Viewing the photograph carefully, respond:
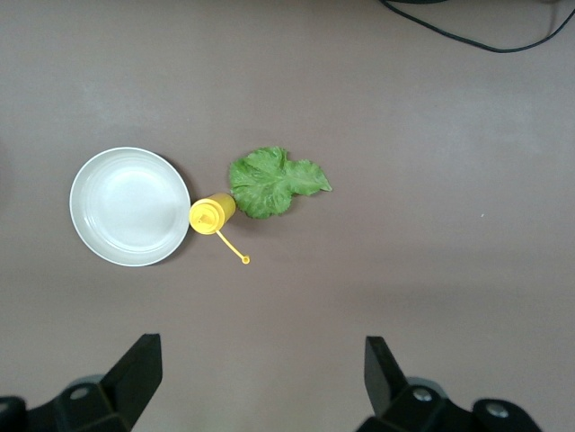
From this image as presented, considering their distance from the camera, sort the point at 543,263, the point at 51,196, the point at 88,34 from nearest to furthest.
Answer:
the point at 88,34 < the point at 51,196 < the point at 543,263

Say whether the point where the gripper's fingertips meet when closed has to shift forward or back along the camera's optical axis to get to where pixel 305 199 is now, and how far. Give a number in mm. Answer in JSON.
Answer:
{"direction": "forward", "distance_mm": 438}

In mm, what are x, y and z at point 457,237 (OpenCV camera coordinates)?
(300, 35, 617)

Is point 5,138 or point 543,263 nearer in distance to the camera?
point 5,138

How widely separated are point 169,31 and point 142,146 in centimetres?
19.0

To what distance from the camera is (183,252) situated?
2.001 feet

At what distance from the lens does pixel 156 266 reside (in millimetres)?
613

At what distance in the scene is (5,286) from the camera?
0.612 meters

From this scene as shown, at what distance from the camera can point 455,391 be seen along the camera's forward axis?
664mm

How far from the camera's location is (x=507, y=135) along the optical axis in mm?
592

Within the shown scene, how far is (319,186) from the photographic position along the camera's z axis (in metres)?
0.590

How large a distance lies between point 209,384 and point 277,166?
1.394ft

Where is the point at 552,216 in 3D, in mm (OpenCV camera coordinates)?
(470, -2, 616)

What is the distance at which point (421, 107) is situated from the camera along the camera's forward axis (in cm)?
58.2

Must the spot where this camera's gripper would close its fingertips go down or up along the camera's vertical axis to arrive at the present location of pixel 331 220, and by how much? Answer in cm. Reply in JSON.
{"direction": "up", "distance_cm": 5.4}

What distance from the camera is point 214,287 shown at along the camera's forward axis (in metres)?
0.621

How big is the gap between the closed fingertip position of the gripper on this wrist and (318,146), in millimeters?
465

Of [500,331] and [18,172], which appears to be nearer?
[18,172]

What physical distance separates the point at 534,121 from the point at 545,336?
39.8 centimetres

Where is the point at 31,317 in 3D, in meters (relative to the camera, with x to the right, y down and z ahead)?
(-0.465, 0.180, 0.621)

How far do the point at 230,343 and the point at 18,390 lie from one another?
15.95 inches

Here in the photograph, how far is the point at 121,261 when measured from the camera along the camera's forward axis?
0.590 meters

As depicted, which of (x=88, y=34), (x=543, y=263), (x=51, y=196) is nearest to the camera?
(x=88, y=34)

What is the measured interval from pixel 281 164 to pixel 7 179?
466mm

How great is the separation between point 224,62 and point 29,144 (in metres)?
0.354

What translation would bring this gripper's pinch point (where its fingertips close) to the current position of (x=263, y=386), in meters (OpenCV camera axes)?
(-0.038, 0.259, 0.489)

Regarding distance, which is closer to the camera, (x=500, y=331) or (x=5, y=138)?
(x=5, y=138)
